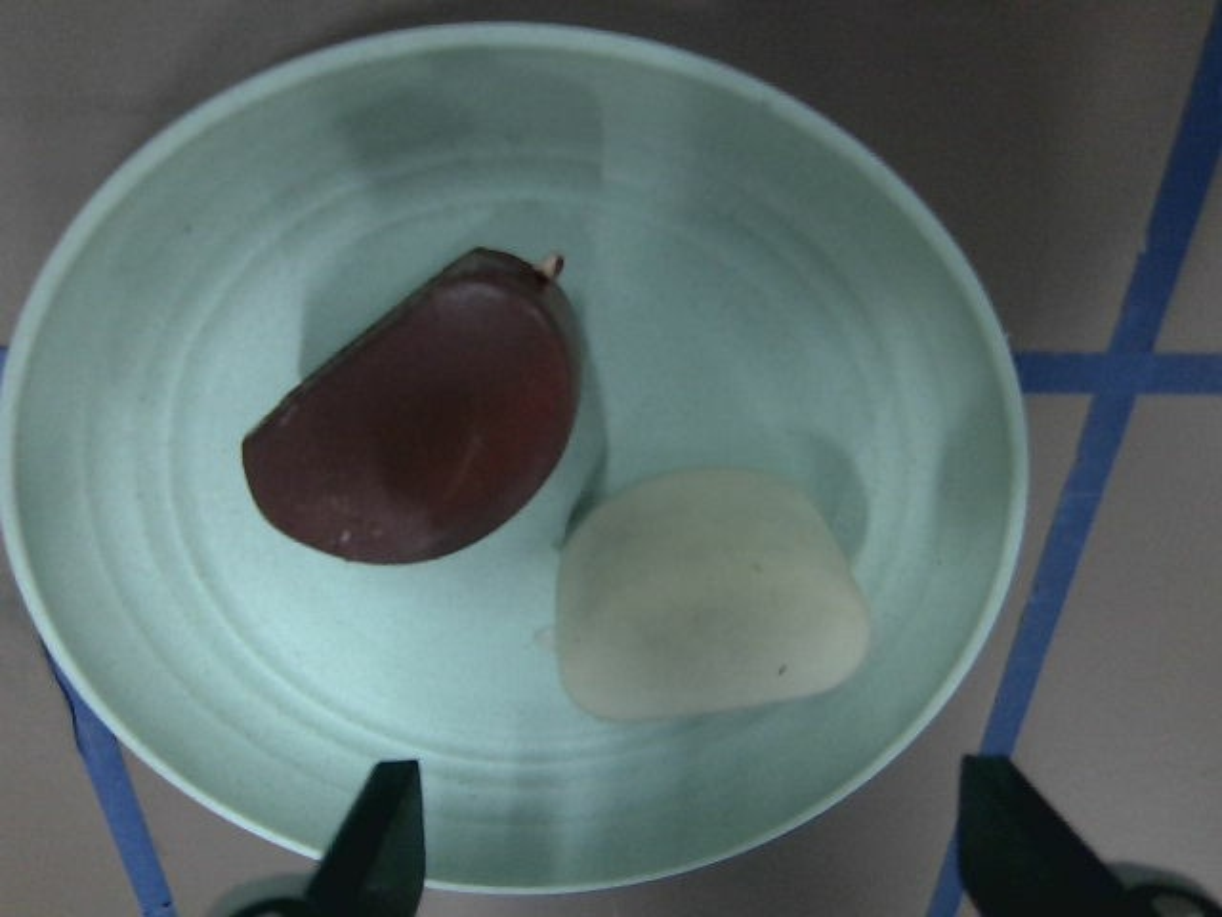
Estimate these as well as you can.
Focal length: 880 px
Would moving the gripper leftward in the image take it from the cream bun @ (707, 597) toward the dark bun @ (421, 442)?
yes
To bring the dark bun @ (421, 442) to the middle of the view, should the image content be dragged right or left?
right
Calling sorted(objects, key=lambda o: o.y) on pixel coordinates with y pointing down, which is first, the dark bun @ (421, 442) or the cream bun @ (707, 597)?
the dark bun
